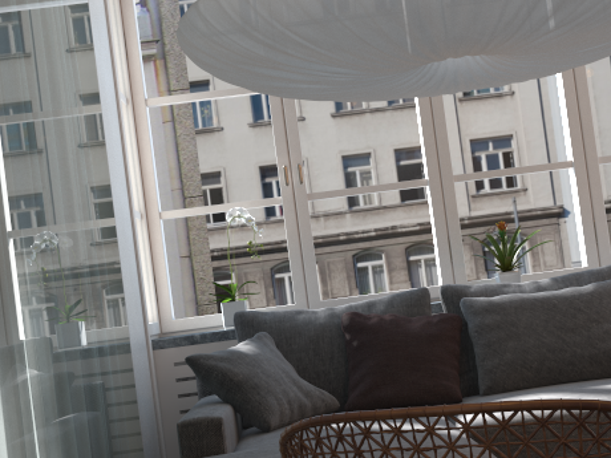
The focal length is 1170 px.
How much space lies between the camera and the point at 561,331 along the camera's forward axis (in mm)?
4596

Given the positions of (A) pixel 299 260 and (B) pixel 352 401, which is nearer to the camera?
(B) pixel 352 401

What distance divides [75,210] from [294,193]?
191 centimetres

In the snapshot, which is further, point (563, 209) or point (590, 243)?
point (563, 209)

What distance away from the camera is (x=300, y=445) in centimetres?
189

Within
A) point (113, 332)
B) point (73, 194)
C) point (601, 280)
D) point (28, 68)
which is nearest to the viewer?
point (28, 68)

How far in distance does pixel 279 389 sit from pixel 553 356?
1.08 meters

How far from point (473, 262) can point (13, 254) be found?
56857 millimetres

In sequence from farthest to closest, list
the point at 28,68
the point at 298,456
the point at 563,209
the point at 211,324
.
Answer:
the point at 563,209 > the point at 211,324 > the point at 28,68 > the point at 298,456

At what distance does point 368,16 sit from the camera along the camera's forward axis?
8.62ft

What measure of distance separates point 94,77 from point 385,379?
160 centimetres

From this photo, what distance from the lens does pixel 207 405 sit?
4281 millimetres

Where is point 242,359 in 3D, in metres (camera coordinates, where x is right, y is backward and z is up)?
(-0.24, -4.42, -0.49)

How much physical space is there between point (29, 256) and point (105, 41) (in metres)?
2.10

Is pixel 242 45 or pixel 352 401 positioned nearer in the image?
pixel 242 45

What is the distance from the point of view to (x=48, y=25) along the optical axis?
365cm

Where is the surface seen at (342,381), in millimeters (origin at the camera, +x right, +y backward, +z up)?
(146, -4665, -609)

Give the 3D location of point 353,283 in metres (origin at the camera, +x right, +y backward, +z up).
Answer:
(2.53, -60.98, -2.84)

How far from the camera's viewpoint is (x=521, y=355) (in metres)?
4.55

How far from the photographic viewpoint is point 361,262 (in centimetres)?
6090

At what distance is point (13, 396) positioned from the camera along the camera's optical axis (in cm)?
263

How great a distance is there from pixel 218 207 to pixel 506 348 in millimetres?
1599

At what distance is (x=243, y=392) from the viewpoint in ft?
14.1
